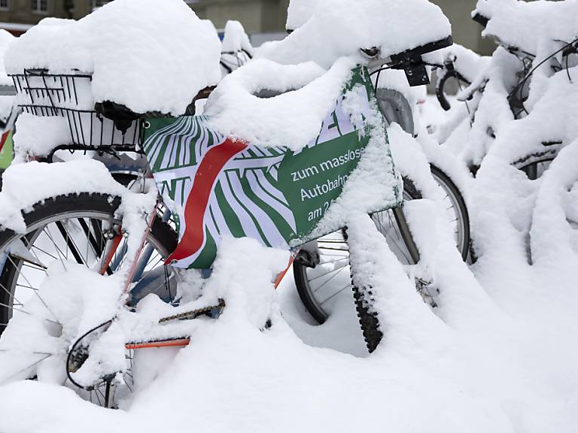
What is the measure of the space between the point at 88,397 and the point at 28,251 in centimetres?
53

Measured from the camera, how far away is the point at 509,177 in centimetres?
392

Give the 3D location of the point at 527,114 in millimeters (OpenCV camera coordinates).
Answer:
(1653, -709, 4399)

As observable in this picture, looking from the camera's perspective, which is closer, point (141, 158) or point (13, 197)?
point (13, 197)

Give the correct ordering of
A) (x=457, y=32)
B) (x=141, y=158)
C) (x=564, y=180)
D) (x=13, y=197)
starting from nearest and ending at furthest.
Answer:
(x=13, y=197), (x=141, y=158), (x=564, y=180), (x=457, y=32)

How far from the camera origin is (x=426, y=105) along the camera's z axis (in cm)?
1179

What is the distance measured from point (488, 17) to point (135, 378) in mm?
3695

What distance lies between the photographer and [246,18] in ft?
87.9

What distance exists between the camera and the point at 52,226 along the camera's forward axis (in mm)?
2258

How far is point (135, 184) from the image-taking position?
83.7 inches

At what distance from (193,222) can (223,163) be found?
25cm

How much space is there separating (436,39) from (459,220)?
1.31 m

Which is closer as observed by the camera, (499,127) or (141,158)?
(141,158)

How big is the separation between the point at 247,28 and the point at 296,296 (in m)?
25.0

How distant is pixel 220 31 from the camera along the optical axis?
812 centimetres

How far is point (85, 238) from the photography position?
95.8 inches

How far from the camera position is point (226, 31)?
6.05m

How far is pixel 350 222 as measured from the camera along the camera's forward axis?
8.63ft

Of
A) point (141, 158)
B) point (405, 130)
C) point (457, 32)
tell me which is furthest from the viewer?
point (457, 32)

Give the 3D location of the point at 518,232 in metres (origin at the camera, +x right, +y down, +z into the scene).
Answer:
(1.35, 0.10, 3.74)

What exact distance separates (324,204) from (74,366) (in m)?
1.16

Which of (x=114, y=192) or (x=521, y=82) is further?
(x=521, y=82)

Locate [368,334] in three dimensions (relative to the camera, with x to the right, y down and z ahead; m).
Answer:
(0.33, 0.49, 2.58)
